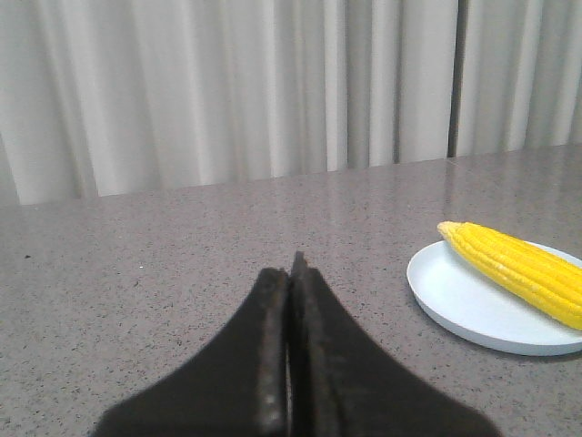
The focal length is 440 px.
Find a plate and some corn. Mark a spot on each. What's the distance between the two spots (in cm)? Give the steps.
Plate: at (459, 298), depth ≈ 43.4 cm
Corn: at (536, 275), depth ≈ 40.1 cm
Offset across the image ≈ 6.3 cm
Depth offset = 43.4 − 40.1 = 3.3 cm
Total distance = √(offset across the image² + depth offset²) = √(6.3² + 3.3²) = 7.1 cm
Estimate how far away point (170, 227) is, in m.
0.646
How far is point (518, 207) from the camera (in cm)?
63.7
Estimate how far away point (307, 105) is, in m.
0.814
